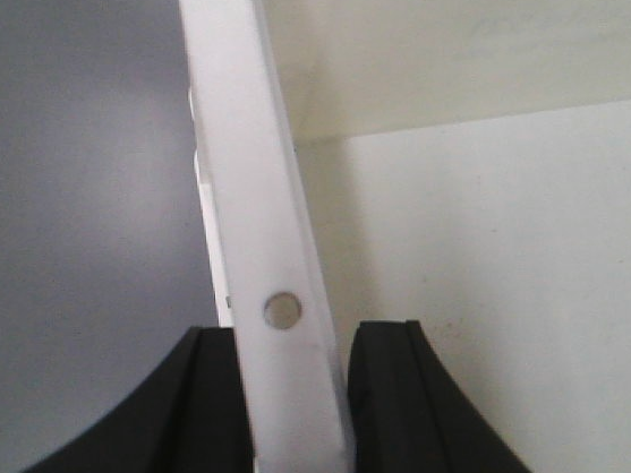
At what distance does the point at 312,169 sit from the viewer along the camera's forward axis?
328 mm

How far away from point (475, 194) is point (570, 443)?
0.477ft

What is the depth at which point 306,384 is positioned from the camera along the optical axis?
0.297 feet

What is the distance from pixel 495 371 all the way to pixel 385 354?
0.788 ft

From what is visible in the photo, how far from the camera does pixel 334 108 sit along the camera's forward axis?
29.0 centimetres

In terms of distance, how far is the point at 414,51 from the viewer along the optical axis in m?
0.263

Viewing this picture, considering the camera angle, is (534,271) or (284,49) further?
(534,271)

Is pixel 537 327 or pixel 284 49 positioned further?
pixel 537 327

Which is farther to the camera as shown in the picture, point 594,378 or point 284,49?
point 594,378

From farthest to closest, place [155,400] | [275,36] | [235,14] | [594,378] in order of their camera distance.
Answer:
[594,378]
[275,36]
[235,14]
[155,400]

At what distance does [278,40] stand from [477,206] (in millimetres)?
169

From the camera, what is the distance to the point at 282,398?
8.9cm

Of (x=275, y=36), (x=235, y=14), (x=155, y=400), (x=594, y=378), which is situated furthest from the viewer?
(x=594, y=378)

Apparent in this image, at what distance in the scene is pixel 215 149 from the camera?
0.101 metres

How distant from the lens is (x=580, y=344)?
317mm

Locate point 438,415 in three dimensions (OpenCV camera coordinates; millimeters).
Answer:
(18, 27, 86)

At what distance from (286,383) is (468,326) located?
241 millimetres

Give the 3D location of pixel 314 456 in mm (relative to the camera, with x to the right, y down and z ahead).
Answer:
(0, 34, 89)

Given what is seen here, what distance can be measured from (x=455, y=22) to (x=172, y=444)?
0.224m

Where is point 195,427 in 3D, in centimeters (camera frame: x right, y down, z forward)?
(-1.8, 2.9, 8.8)

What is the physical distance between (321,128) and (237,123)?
0.202 meters

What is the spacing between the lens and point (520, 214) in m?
0.326

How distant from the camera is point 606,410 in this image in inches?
12.52
